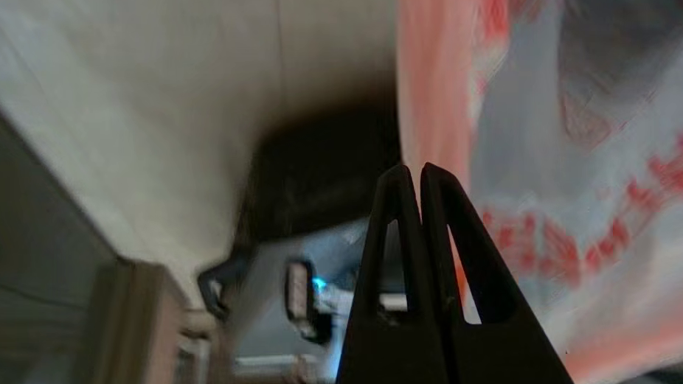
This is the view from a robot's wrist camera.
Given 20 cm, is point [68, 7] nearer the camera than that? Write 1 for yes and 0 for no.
0
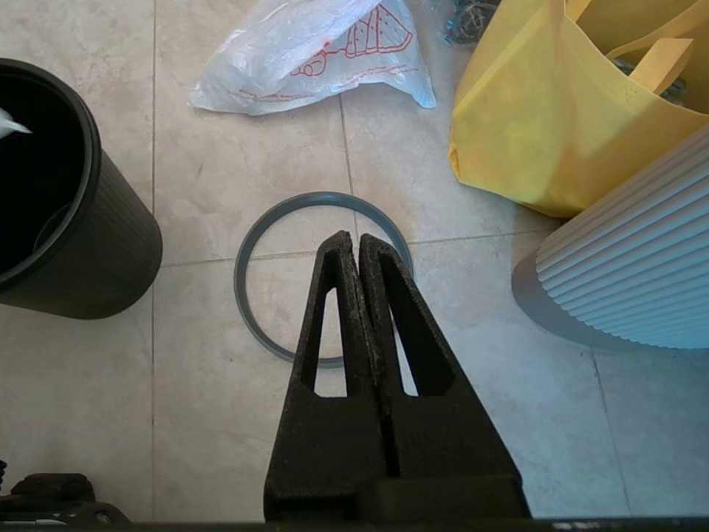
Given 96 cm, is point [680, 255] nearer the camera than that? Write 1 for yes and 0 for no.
1
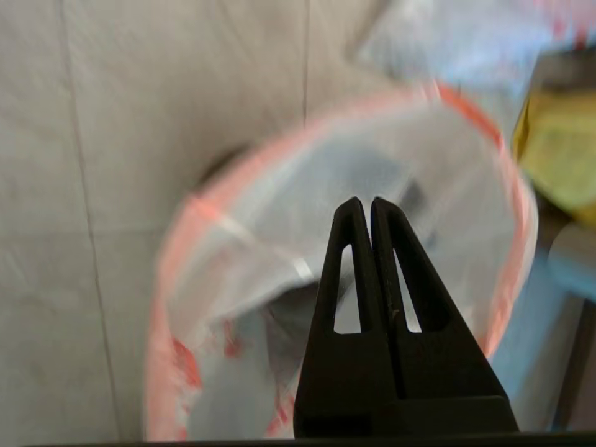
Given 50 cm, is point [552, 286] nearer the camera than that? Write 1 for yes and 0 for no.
0
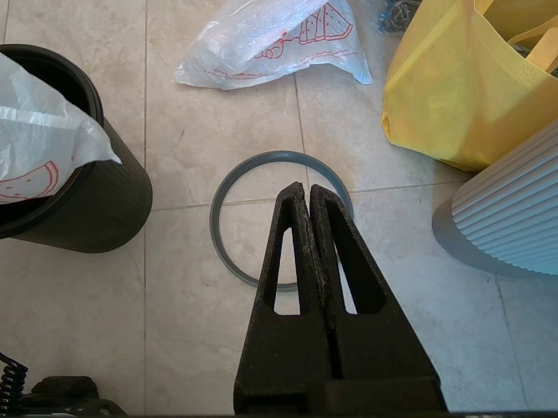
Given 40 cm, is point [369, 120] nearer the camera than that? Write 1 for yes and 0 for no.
0
